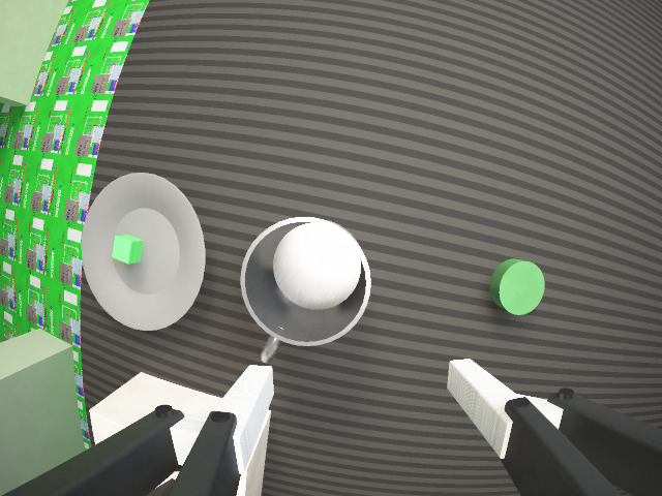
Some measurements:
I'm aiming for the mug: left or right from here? left
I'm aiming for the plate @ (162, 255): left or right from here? left
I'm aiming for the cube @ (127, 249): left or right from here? left
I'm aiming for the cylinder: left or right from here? right
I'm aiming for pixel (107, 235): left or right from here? left
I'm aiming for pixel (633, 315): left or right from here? right
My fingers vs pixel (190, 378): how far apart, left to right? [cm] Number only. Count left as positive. 15.9
